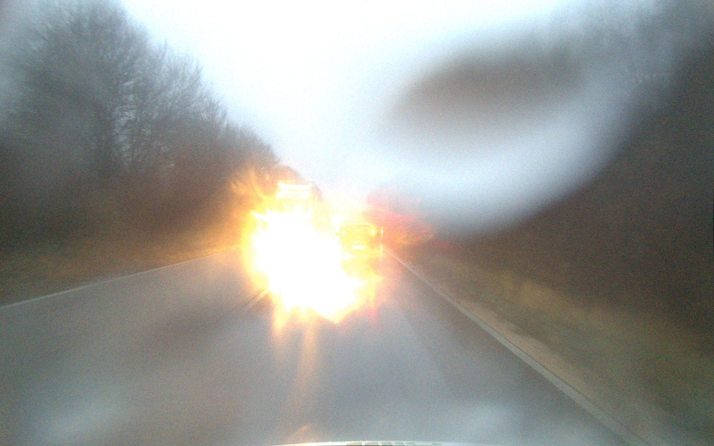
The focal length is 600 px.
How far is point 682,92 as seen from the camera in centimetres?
1345

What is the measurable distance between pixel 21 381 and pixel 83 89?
18.8 metres

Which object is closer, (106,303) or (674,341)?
(674,341)

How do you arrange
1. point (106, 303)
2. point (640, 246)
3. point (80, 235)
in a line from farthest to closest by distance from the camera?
point (80, 235)
point (640, 246)
point (106, 303)

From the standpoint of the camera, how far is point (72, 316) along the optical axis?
9297 mm

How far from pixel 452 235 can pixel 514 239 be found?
704 inches

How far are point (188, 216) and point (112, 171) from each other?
1191 centimetres

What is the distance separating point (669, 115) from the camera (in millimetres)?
18448

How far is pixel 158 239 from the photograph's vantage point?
2924 centimetres

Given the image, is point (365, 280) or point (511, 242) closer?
point (365, 280)

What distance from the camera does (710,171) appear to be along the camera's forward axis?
41.9 feet

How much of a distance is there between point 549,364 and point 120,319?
6.22 metres

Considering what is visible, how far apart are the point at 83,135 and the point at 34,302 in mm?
13537

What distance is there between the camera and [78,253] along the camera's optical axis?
20.4 metres

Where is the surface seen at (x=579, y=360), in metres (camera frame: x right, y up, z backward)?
(2.41, -1.49, -6.67)

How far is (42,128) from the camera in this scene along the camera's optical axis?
69.7 feet

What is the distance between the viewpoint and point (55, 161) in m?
20.7

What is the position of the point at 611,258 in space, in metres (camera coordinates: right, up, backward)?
(6.98, -1.04, -16.83)

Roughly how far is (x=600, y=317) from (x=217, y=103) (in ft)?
101

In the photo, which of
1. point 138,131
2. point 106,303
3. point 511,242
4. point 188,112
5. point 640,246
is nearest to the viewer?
point 106,303

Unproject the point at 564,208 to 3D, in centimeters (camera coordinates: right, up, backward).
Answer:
(718, 38, -2140)

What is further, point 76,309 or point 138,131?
point 138,131

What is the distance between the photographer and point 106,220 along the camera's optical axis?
2389 centimetres
